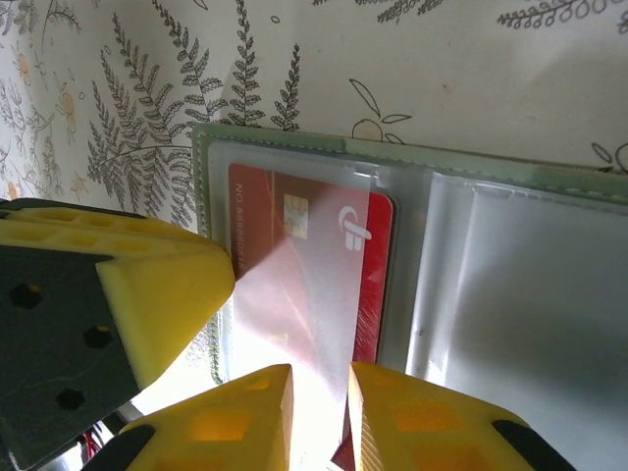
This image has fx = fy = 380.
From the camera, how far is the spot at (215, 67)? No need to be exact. about 12 cm
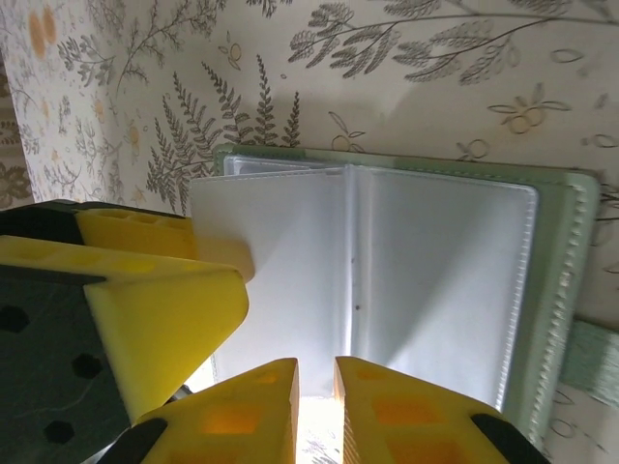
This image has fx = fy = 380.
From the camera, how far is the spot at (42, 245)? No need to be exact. about 10 cm
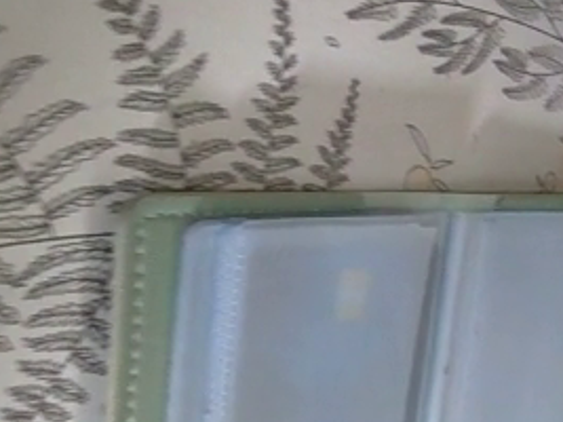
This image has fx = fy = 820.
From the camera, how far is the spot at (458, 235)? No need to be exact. about 19 cm
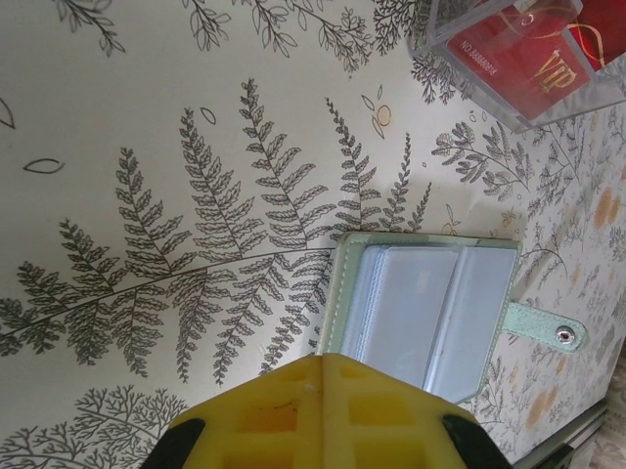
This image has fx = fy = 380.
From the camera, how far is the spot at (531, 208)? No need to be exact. about 25 cm
